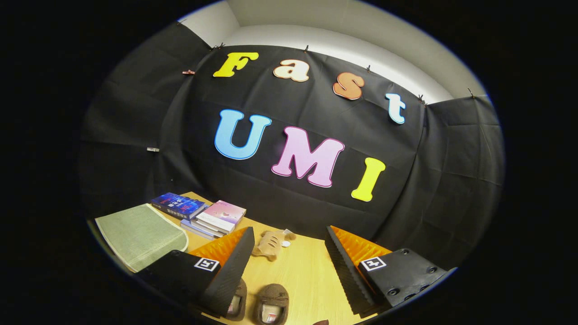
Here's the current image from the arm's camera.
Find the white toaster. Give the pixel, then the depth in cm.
Not visible
